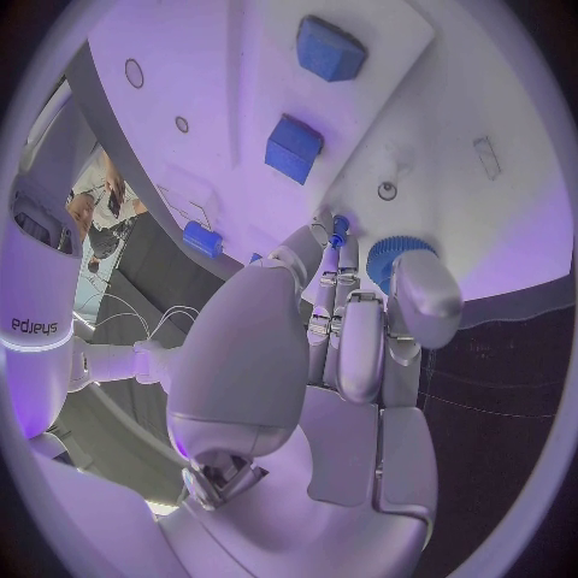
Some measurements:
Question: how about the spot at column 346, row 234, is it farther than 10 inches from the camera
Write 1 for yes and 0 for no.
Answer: 0

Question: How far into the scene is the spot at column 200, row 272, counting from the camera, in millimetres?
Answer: 1215 millimetres.

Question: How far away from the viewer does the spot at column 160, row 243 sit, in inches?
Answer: 42 inches.

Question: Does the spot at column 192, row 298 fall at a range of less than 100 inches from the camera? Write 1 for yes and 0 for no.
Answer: 1

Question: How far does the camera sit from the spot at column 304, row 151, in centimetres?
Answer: 6 centimetres.

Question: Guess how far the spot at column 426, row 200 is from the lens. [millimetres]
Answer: 68 millimetres.

